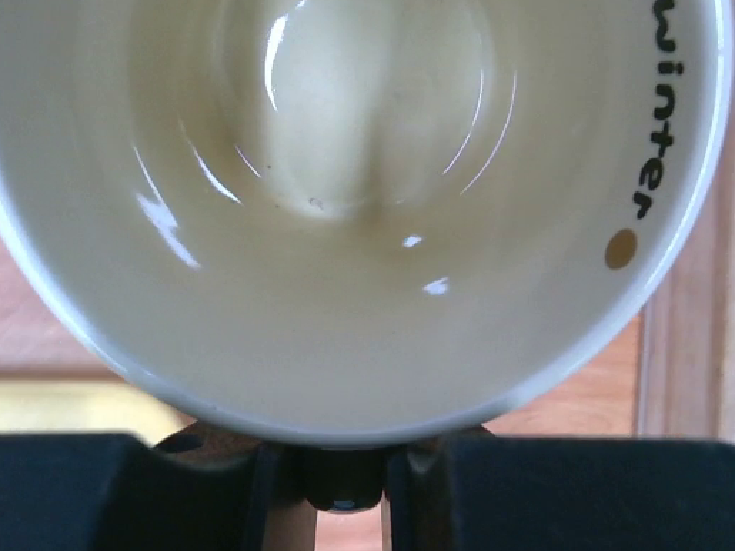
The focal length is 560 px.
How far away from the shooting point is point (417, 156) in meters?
0.144

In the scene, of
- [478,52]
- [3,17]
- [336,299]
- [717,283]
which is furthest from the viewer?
[717,283]

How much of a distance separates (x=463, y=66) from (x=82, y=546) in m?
0.130

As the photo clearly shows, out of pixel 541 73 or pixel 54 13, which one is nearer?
pixel 54 13

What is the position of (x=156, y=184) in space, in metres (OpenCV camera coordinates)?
(-0.039, -0.017, 0.103)

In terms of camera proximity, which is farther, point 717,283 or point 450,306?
point 717,283

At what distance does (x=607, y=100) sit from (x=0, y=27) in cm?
8.8

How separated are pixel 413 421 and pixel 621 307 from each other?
0.032 metres

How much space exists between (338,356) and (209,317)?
0.022 m

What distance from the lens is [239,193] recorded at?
130 mm

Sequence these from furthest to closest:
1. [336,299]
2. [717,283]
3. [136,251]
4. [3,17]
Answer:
[717,283] → [336,299] → [136,251] → [3,17]

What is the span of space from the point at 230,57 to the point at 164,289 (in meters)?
0.069

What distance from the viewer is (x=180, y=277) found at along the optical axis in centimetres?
9.5

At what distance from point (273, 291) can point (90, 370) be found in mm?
161

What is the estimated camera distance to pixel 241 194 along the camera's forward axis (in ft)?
0.428

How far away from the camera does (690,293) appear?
26.6cm

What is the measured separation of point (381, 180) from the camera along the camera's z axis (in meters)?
0.146

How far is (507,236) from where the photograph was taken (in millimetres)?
108

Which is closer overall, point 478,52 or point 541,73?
point 541,73

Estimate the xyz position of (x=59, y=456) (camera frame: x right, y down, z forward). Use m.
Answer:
(-0.019, 0.011, 0.034)

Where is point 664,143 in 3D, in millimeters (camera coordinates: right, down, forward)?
(42, -19, 78)

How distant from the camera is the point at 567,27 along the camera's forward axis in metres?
0.100

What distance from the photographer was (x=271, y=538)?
0.185 ft
